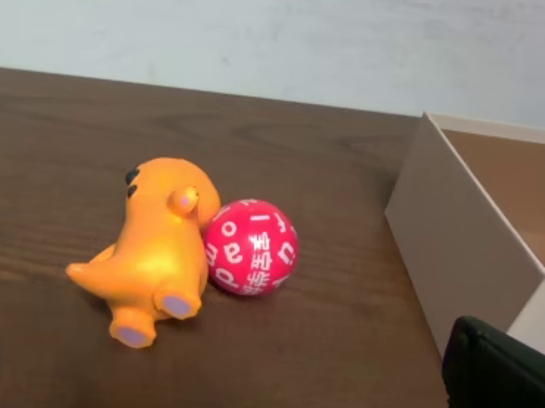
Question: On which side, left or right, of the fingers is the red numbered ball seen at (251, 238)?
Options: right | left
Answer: right

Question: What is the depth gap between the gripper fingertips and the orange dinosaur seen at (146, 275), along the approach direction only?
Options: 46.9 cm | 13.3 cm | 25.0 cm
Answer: 13.3 cm

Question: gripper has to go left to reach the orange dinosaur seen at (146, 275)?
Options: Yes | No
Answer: Yes

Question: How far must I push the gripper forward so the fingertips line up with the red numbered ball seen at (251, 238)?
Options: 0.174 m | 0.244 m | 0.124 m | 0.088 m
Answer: 0.174 m

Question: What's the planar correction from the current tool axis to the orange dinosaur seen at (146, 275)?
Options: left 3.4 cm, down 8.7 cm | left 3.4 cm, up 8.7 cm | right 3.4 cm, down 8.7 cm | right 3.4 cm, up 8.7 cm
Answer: left 3.4 cm, down 8.7 cm

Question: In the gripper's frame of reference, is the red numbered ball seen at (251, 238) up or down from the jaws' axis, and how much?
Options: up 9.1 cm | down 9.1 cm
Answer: down 9.1 cm

